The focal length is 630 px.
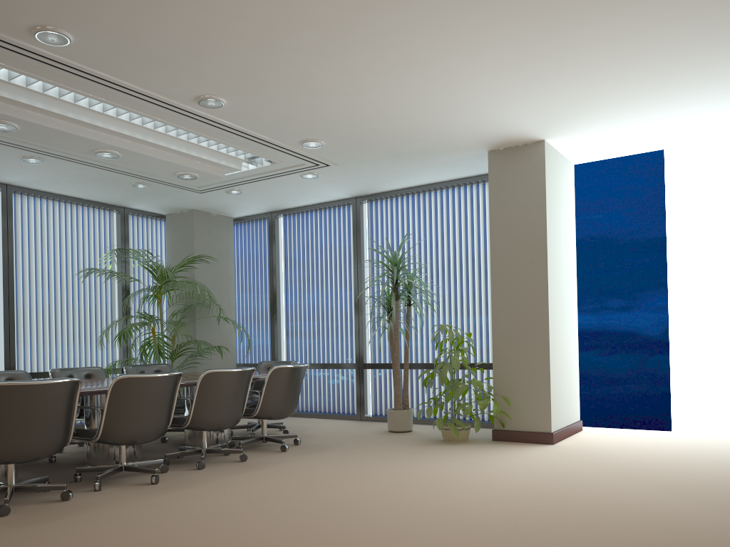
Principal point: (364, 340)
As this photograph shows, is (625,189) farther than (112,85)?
Yes

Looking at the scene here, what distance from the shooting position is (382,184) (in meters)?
7.87

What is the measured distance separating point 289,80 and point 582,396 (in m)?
29.3

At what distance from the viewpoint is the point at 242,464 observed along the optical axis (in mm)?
5574

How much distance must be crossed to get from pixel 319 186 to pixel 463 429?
358 centimetres

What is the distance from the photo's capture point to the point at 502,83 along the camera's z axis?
4881 mm

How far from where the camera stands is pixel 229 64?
445 centimetres

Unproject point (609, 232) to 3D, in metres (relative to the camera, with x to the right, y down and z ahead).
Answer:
(12.05, -5.33, 31.04)

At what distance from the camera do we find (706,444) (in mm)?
6089

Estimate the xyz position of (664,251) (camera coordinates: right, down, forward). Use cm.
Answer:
(1445, -427, 3030)

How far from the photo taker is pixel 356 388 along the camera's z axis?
28.4 feet

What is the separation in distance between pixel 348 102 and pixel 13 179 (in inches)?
177

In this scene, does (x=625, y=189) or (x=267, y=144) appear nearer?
(x=267, y=144)

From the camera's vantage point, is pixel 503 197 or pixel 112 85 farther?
pixel 503 197

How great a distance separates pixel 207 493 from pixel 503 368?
3365 millimetres

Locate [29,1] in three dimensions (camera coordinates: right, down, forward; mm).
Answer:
(-1918, -1938, 3595)

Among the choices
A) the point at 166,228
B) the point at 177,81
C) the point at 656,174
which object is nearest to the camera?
the point at 177,81

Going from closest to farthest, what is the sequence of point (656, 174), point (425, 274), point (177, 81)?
point (177, 81) < point (425, 274) < point (656, 174)

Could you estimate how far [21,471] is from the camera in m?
5.47

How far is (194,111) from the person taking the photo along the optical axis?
208 inches

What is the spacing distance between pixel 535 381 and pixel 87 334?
5861 millimetres

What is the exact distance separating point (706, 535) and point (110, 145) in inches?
213

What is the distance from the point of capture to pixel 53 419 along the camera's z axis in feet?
13.8
